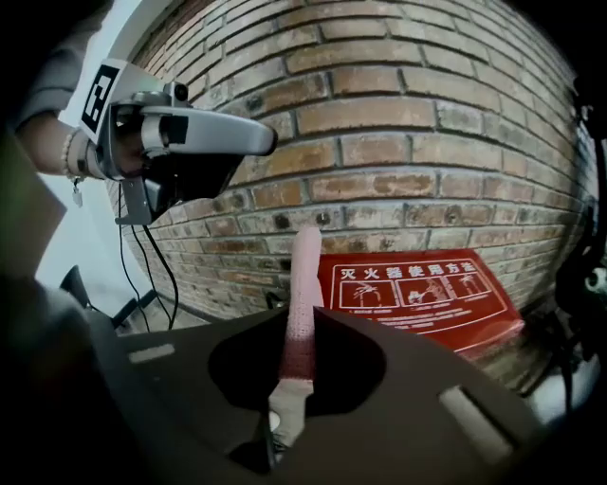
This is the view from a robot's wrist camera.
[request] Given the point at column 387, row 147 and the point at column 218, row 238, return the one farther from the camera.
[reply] the point at column 218, row 238
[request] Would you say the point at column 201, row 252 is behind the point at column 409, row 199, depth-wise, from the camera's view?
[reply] yep
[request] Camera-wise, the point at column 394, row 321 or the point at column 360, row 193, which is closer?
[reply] the point at column 394, row 321
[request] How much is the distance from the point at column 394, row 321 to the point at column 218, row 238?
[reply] 0.442 m
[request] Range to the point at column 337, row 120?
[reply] 0.194 m
